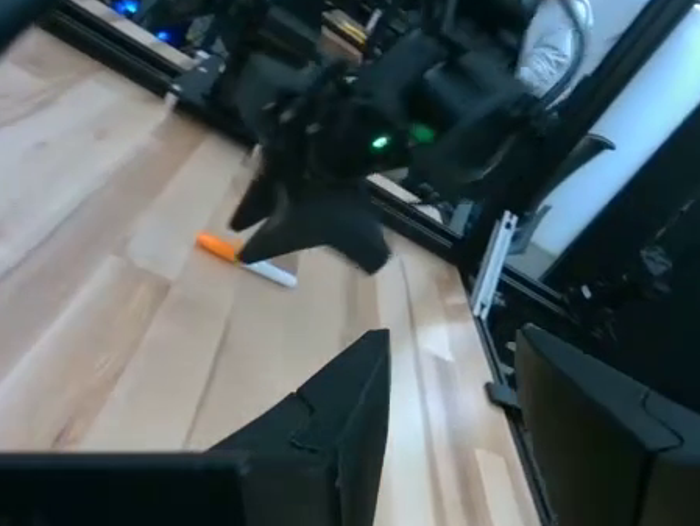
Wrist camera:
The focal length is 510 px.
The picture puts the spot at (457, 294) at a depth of 63.6 cm.
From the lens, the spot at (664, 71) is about 298.8 cm away.
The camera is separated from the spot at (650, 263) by 70.0 cm.
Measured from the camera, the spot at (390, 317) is 49.8 cm away.
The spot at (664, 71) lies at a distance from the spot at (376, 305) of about 342.2 cm.
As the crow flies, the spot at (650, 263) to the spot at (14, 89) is 77.6 cm.
